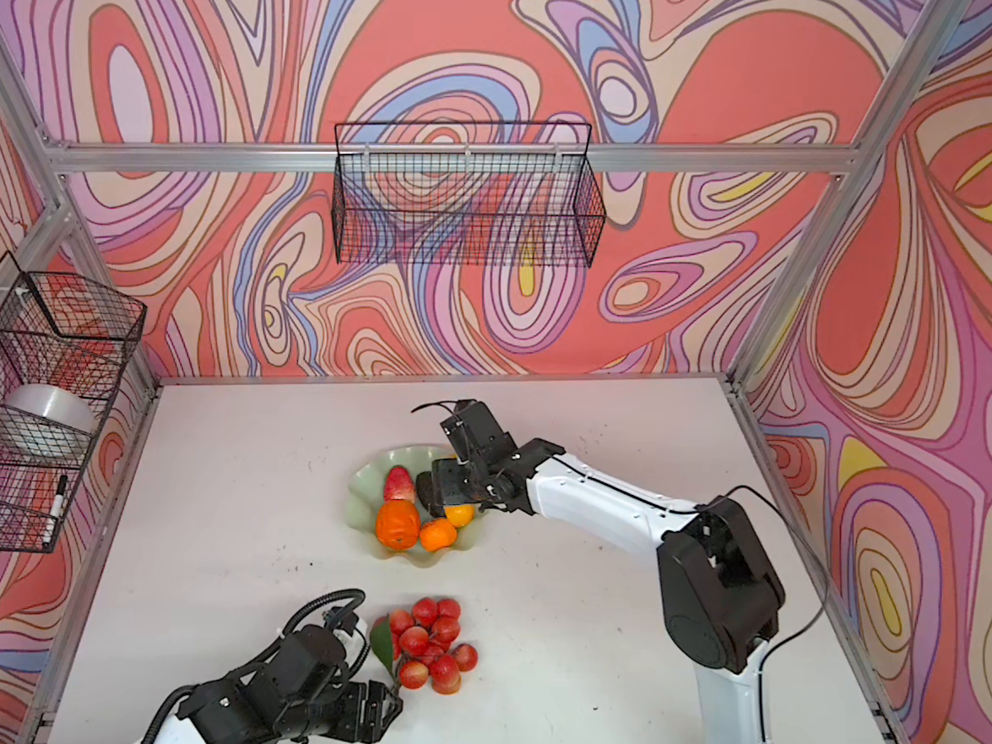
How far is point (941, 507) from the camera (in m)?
0.788
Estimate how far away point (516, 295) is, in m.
1.144
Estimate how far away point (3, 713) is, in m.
0.830
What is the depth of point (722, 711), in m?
0.602
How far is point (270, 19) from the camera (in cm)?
81.4
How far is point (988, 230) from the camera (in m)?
0.739
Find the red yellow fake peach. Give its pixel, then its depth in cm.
(398, 485), 101.9 cm
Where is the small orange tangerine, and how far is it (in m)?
(435, 533), 0.957 m
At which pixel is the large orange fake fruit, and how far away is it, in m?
(398, 521), 0.960 m
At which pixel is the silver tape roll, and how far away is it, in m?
(40, 410), 0.758 m
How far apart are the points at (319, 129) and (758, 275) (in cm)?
80.2
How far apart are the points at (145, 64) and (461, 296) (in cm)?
59.8
